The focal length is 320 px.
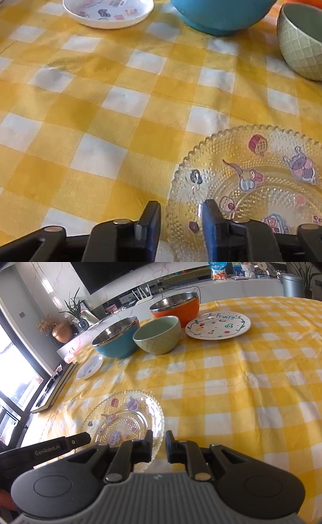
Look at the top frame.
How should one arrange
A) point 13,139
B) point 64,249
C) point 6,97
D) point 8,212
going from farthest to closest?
point 6,97 → point 13,139 → point 8,212 → point 64,249

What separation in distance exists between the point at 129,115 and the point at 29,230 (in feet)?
0.351

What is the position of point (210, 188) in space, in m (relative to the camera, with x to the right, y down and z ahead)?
(0.029, 0.034, 0.181)

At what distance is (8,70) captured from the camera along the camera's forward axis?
23.9 cm

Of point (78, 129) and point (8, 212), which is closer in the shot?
point (8, 212)

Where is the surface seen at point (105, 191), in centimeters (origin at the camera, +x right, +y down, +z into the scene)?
(-3.2, 3.5, 18.0)

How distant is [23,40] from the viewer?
0.269 meters

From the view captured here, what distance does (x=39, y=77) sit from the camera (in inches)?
9.35

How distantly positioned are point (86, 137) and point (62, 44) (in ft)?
0.373

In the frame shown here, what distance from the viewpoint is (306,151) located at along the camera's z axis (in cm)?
20.5

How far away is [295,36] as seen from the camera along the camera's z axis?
10.20 inches

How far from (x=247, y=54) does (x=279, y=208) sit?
17.7cm

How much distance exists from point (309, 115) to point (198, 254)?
0.175 m

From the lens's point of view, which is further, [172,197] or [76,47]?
[76,47]

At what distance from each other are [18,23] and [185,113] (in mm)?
200

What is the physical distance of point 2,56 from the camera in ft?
0.820

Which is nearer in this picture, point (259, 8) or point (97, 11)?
point (259, 8)

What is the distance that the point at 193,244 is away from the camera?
152 mm

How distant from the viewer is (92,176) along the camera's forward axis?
18.6 cm

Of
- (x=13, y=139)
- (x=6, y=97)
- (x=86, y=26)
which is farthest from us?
(x=86, y=26)

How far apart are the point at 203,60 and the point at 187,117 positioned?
0.078m

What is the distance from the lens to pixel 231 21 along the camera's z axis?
29.1 cm

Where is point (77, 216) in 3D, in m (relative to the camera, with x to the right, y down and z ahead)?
(-0.047, 0.047, 0.166)
